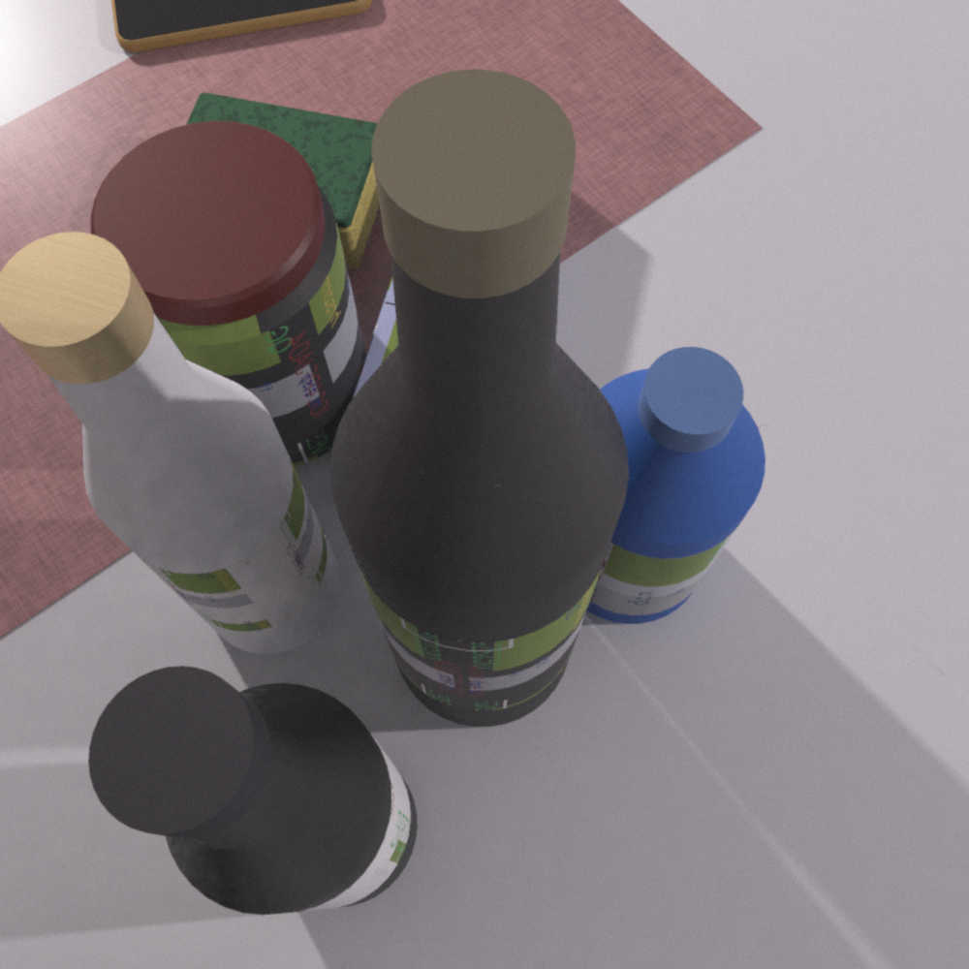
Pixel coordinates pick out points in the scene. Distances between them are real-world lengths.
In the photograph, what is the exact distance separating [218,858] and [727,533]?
0.19 m

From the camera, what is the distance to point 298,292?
348mm

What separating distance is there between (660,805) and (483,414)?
260mm

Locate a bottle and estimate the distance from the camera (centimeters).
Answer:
(676, 482), 31.4 centimeters

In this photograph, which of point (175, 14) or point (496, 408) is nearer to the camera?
point (496, 408)

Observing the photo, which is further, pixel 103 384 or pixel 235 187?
pixel 235 187

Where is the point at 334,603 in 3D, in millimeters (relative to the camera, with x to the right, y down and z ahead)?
(-64, 51, 424)

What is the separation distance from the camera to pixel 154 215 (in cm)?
34.1

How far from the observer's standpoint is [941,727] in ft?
1.34

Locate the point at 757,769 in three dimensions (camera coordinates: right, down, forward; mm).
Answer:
(111, 116, 401)

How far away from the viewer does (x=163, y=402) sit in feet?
0.82

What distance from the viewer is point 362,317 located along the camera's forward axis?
19.02 inches

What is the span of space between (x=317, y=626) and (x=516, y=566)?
0.21 meters

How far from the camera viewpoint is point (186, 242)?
0.34 meters

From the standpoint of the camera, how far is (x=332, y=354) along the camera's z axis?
39.1cm

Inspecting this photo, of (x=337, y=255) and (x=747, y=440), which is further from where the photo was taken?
(x=337, y=255)

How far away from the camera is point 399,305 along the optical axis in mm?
172

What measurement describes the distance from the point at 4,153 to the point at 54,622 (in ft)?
0.87
